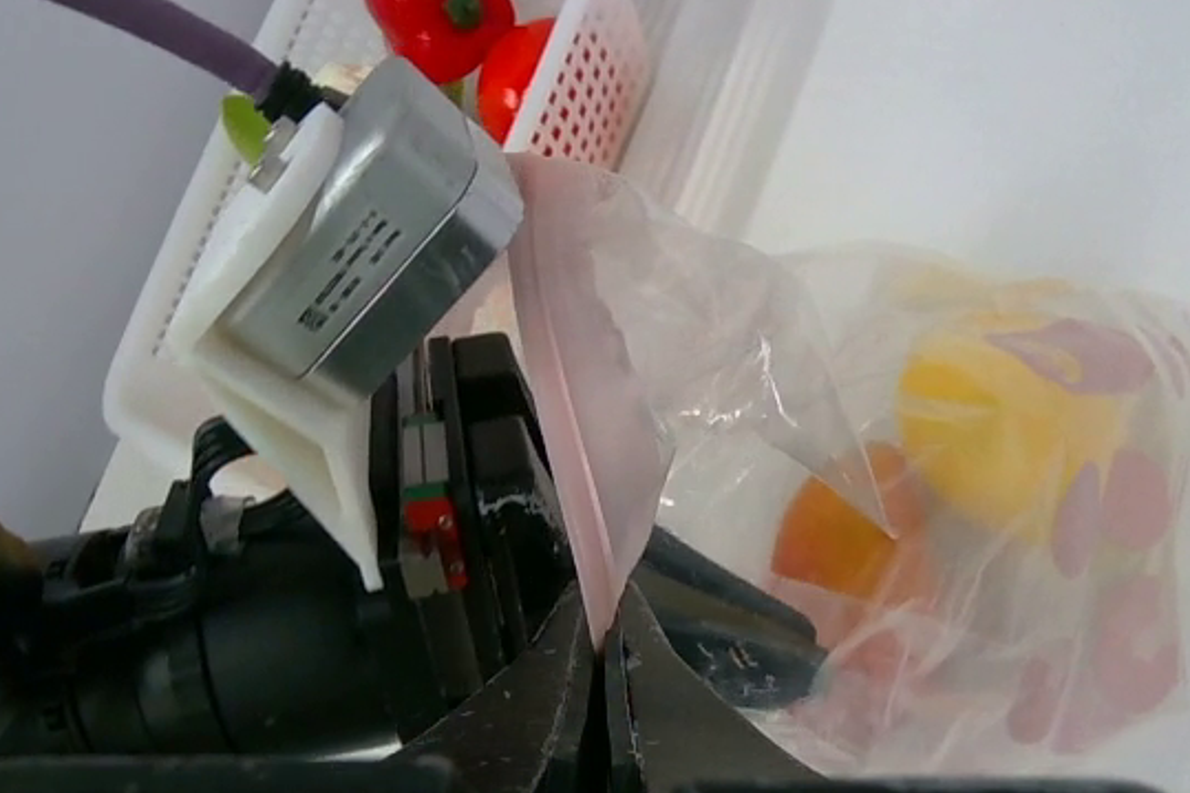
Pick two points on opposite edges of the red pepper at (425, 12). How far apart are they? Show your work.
Physical span ≈ 7.4 cm
Edge pixels: (372, 12), (513, 12)
Span in pixels = 513 - 372 = 141 px
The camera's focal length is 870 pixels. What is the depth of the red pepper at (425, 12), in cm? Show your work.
Distance from the camera = focal length × physical span / span in pixels = 870 × 7.4 / 141 = 45.7 cm
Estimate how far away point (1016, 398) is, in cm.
33.3
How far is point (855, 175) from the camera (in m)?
0.40
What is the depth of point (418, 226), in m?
0.12
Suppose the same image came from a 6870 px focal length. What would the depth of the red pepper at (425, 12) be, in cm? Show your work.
Distance from the camera = focal length × physical span / span in pixels = 6870 × 7.4 / 141 = 360.6 cm
